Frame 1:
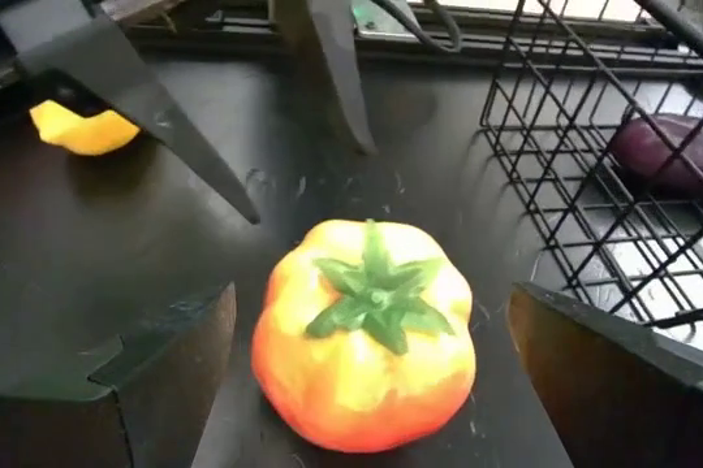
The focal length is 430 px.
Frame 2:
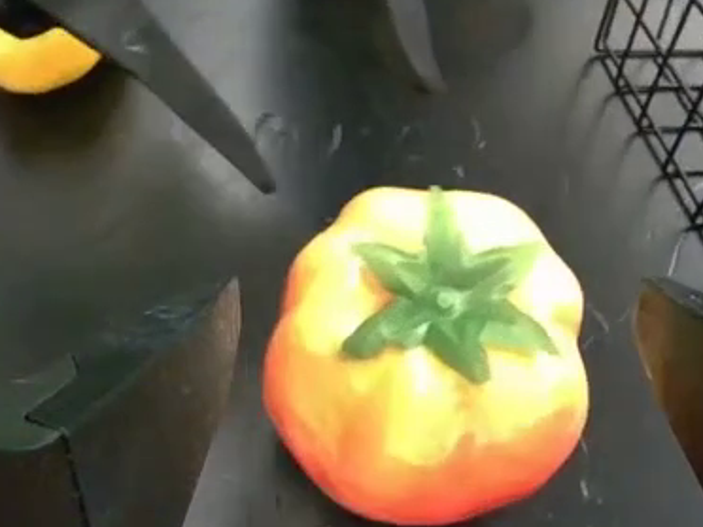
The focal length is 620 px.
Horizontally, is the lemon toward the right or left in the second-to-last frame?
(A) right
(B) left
(B) left
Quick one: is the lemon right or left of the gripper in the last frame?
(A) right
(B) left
(B) left
